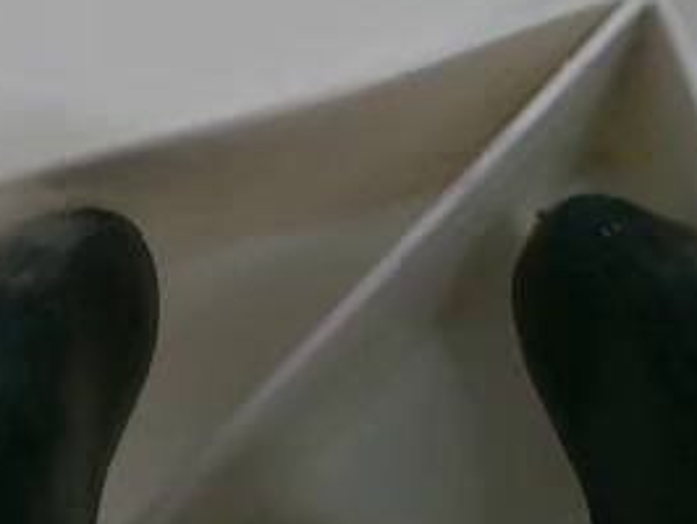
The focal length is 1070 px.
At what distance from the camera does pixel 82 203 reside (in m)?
0.112

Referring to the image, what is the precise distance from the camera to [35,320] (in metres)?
0.070

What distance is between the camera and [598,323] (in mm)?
83

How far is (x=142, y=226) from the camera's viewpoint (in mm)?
110

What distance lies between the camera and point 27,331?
6.9 cm

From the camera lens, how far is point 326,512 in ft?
0.325

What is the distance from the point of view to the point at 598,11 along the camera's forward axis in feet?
0.379
